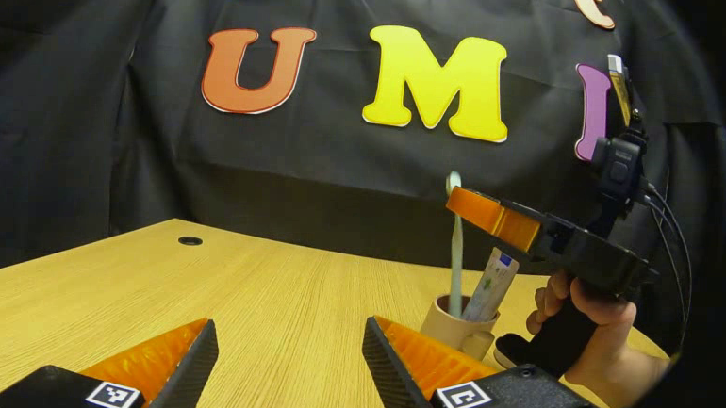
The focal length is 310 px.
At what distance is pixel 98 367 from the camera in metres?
0.062

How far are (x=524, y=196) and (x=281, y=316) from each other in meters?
0.630

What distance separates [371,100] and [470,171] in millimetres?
296

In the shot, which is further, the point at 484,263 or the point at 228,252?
the point at 484,263

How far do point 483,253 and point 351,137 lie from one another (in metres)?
0.452

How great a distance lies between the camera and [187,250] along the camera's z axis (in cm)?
48.5

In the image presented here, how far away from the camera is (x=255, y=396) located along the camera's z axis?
200 millimetres

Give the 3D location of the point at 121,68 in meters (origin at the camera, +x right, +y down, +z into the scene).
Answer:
(-0.610, -0.419, 0.524)

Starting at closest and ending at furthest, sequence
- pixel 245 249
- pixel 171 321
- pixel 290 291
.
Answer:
pixel 171 321
pixel 290 291
pixel 245 249

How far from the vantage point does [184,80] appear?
628 millimetres

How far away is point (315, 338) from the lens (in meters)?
0.318

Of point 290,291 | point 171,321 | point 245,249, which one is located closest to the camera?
point 171,321

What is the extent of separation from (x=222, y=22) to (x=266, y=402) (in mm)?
955

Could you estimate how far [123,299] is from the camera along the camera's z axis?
0.269m

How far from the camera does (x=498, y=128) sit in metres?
0.667

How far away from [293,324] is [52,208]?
2.056 ft

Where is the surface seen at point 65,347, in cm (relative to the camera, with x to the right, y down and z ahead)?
(-26.8, 16.3, 14.5)

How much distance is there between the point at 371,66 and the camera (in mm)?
657

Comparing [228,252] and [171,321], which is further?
[228,252]

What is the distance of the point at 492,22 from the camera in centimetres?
63.1

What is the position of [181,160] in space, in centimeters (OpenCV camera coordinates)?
(-45.9, -12.9, 66.3)

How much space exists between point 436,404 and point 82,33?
35.45 inches

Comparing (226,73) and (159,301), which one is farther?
(226,73)
